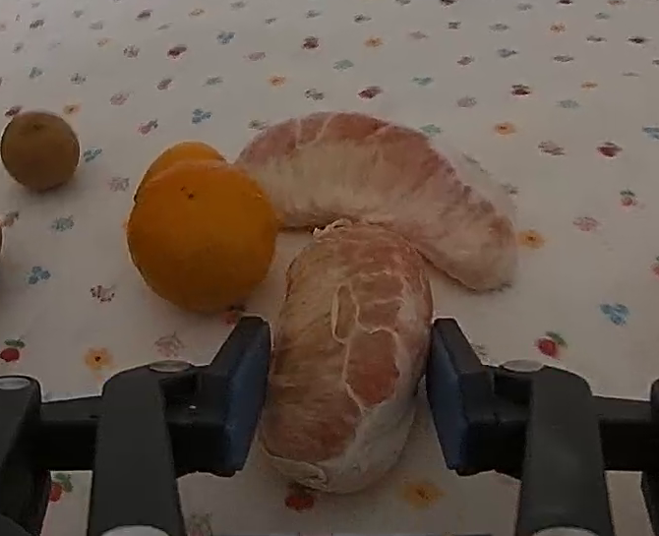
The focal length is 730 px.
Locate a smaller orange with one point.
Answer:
(179, 154)

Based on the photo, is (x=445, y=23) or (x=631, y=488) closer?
(x=631, y=488)

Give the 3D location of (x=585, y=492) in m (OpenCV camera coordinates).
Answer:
(0.025, 0.023, 0.068)

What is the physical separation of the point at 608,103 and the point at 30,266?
0.672 feet

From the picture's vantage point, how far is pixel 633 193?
21.7 centimetres

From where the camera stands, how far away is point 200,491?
6.17 inches

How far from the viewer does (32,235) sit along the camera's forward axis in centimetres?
21.8

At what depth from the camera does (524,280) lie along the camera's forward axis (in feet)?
0.639

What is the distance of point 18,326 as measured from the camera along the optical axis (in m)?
0.191

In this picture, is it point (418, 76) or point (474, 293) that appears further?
point (418, 76)

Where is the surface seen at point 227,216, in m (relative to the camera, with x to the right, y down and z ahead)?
(-0.024, -0.012, 0.174)

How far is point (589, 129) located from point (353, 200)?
0.313 ft

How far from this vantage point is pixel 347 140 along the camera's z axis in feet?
0.696

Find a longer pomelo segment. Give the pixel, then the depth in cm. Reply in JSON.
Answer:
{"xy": [382, 195], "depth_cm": 20.2}

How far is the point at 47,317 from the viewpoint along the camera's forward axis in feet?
0.635

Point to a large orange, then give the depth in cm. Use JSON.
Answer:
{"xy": [203, 233], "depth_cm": 17.1}

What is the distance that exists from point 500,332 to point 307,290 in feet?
0.218

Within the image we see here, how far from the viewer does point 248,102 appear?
0.858ft

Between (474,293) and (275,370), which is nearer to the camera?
(275,370)

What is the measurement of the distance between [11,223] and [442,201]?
0.136 metres
